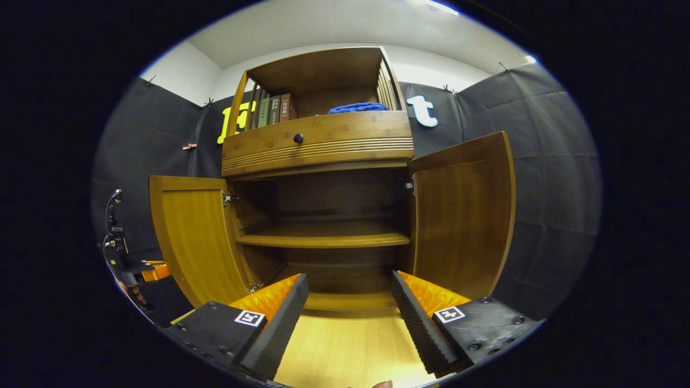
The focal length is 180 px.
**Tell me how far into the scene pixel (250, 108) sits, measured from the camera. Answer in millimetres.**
517 mm.

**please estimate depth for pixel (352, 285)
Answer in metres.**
0.632 m.

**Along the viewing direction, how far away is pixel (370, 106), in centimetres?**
45.3 cm.

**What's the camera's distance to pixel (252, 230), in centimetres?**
55.3 cm.

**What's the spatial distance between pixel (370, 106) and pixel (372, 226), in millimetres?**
462 mm.

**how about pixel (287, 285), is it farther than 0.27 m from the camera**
No.

